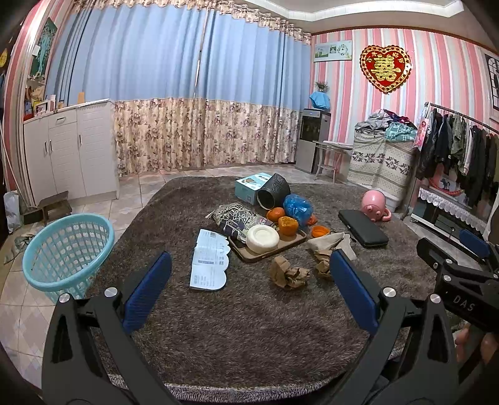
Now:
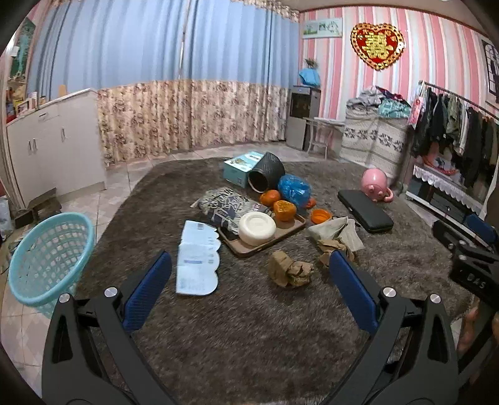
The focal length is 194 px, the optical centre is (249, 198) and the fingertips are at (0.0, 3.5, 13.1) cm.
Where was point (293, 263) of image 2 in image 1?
[291, 266]
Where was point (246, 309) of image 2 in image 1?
[248, 304]
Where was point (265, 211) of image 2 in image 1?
[271, 225]
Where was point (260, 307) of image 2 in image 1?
[261, 303]
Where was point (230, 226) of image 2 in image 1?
[239, 236]
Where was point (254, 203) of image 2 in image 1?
[261, 218]
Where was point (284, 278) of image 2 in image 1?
[283, 280]
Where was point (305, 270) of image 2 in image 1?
[302, 273]
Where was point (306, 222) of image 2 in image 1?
[306, 236]
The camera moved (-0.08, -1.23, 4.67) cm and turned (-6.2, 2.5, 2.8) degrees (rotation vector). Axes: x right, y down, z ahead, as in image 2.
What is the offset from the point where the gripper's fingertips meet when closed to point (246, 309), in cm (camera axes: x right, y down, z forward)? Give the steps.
Same point in image 1: (248, 304)
Lens distortion: noticeable, but triangulation still works here
Corrected for the turn = (248, 304) rotated by (6.2, -2.5, -2.8) degrees = (244, 278)
Disparity in y = 278 - 309 = -31 px
Pixels from centre = 278 - 198 = 80 px
Depth = (focal length × move down - pixels from centre × move ahead) / disparity = (194 × (-1.23) - 80 × 4.67) / (-31) = (-238.62 - 373.6) / (-31) = -612.22 / (-31) = 19.7 cm
Right of the camera ≈ -0.3 cm
Down from the camera ≈ 12.8 cm
Offset = (right, down, depth) - fingertips = (-0.3, 12.8, 19.7) - (0.0, 3.5, 13.1) = (-0.3, 9.3, 6.6) cm
Between the fingers? no
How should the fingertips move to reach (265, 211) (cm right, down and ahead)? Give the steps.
Same point in image 1: (271, 225)
Lens distortion: small
Corrected for the turn = (271, 225) rotated by (6.2, -2.5, -2.8) degrees = (263, 203)
Disparity in y = 203 - 211 = -8 px, too small to triangulate
Estimated depth ≈ 35.2 cm
Right of the camera ≈ 3.1 cm
Down from the camera ≈ 2.4 cm
Offset = (right, down, depth) - fingertips = (3.1, 2.4, 35.2) - (0.0, 3.5, 13.1) = (3.1, -1.1, 22.1) cm
Between the fingers? no
